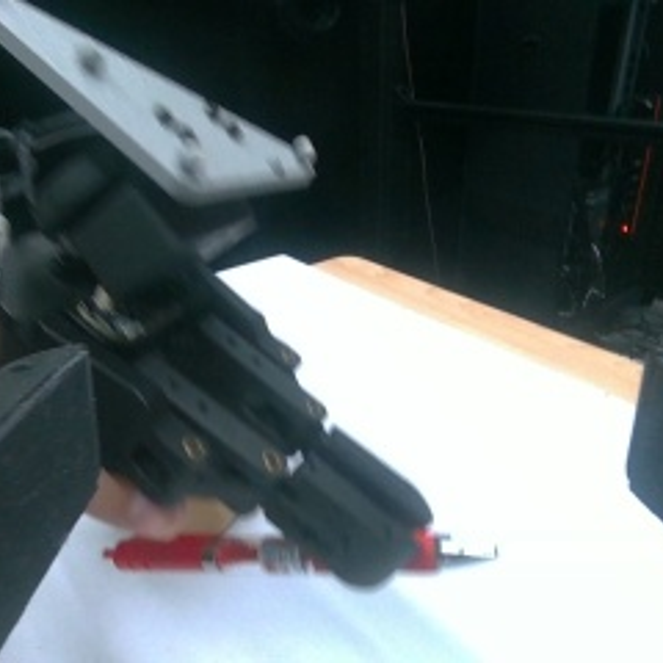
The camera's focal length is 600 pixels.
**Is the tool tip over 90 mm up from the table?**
Yes

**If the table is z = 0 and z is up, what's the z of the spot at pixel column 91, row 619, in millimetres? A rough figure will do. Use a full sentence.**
Relative to the table, the height of the spot at pixel column 91, row 619 is 0 mm.

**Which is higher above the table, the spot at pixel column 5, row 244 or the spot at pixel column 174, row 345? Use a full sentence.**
Of the spot at pixel column 5, row 244 and the spot at pixel column 174, row 345, the spot at pixel column 5, row 244 is higher.

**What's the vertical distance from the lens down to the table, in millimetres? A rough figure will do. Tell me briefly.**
The camera is 234 mm above the table.

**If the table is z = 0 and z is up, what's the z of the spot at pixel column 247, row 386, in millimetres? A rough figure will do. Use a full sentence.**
Relative to the table, the height of the spot at pixel column 247, row 386 is 136 mm.

